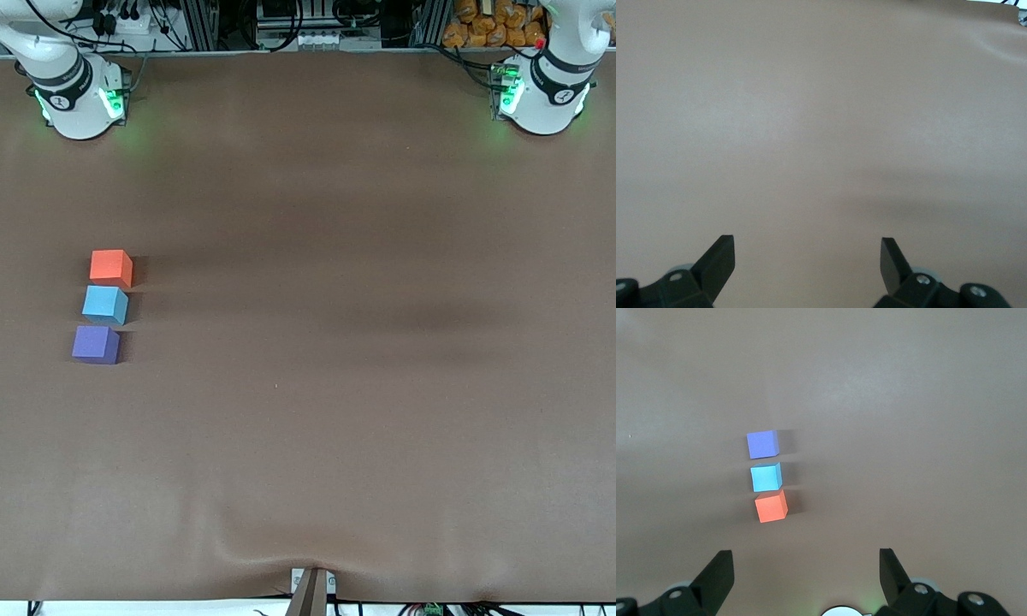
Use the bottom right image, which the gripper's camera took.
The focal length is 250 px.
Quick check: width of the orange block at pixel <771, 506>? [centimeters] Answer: 7.4
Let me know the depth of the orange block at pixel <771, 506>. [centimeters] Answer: 60.6
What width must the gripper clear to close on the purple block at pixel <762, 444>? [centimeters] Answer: 6.9
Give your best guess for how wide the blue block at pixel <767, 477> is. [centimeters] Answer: 7.1
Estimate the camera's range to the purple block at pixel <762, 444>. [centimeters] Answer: 58.5
